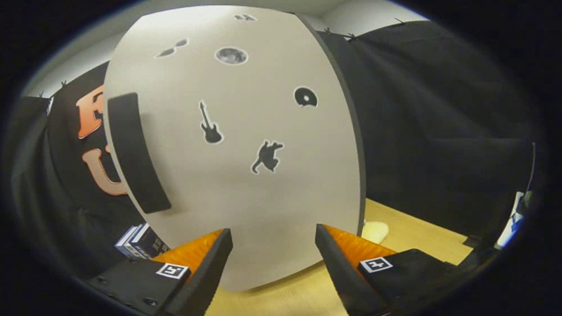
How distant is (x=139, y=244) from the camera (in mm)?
326

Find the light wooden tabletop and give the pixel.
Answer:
[276, 307]

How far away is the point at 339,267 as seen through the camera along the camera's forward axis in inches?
3.59

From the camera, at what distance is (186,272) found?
71 millimetres

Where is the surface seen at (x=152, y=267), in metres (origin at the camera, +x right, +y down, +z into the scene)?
(-0.070, 0.068, 0.064)

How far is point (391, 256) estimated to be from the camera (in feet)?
0.27

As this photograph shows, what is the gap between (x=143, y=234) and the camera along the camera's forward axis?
1.206 feet

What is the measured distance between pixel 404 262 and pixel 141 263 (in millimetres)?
152

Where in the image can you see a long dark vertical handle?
(136,152)

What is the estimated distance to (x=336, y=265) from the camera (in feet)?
0.32

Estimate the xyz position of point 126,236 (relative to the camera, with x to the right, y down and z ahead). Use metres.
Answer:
(-0.451, 0.258, 0.346)

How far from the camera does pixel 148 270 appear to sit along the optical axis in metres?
0.06

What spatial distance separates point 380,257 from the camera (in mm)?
83

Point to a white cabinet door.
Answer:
(243, 183)
